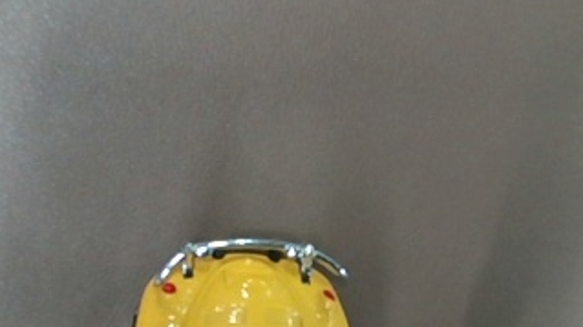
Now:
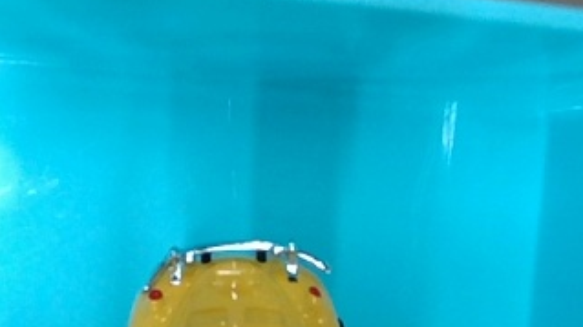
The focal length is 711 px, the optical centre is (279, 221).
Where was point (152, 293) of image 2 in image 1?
moved
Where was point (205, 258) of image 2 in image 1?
moved
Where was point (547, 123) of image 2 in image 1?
out of view
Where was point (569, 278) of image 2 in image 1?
out of view
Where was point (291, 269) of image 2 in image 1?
moved
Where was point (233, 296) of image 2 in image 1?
moved
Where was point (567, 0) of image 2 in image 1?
out of view
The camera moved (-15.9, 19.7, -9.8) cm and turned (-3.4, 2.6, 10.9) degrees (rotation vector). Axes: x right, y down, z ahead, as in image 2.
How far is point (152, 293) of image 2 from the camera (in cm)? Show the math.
Match in image 1: it moved, so can't triangulate
Depth ≈ 15.8 cm
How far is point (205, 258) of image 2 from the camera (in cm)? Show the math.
Match in image 1: it moved, so can't triangulate
Depth ≈ 16.2 cm
